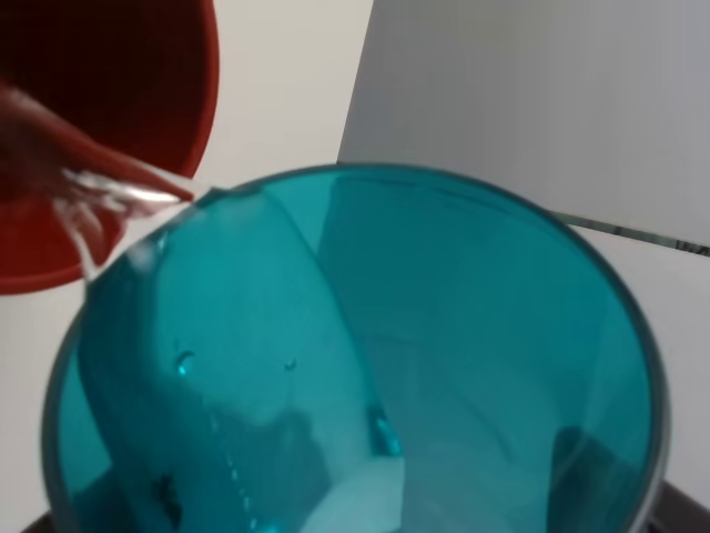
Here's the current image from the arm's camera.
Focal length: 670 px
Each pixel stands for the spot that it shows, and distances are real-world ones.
(1) What's the distance between point x=40, y=299 and point x=252, y=168?
Solution: 113 millimetres
(2) So how far away from us is point x=252, y=168 in this picture?
Solution: 317 millimetres
(3) What's the depth of point x=40, y=299 in this frame?
Solution: 244 millimetres
